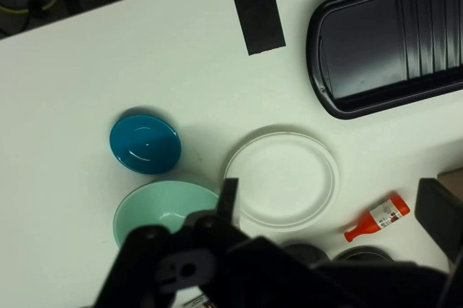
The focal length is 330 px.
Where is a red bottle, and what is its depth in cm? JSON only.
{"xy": [390, 211], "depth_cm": 50.7}
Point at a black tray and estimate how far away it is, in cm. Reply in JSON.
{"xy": [410, 43], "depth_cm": 42.2}
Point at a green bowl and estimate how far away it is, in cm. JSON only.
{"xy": [163, 201], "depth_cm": 49.5}
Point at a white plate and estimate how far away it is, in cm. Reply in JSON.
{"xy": [282, 166], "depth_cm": 49.6}
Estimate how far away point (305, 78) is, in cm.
44.5
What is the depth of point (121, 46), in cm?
41.7
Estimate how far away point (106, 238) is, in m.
0.55
